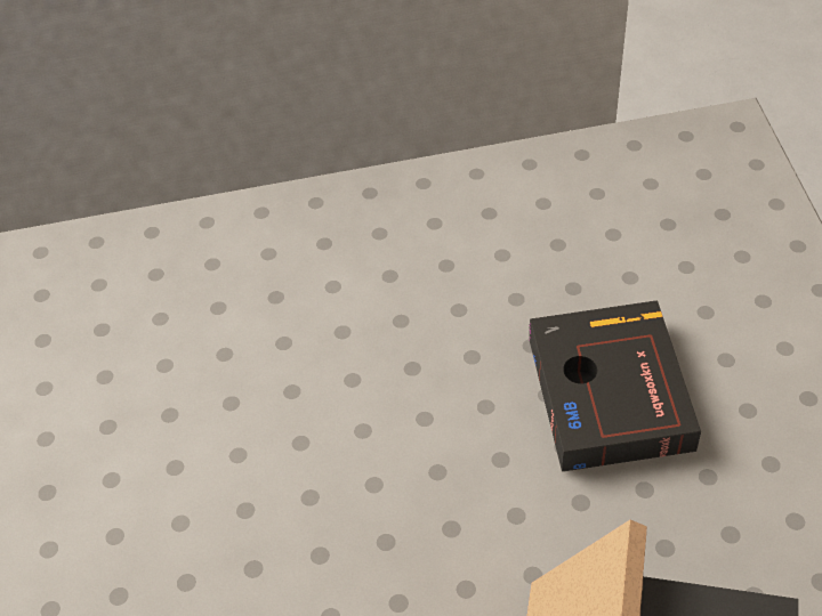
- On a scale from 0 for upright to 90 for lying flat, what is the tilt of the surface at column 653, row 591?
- 90 degrees.
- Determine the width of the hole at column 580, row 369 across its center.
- 0.020 m.
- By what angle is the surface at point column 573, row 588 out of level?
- 62 degrees.
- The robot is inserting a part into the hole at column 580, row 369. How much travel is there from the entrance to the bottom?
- 0.016 m.
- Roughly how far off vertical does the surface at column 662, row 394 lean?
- 90 degrees.
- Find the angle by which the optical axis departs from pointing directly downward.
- 38 degrees.
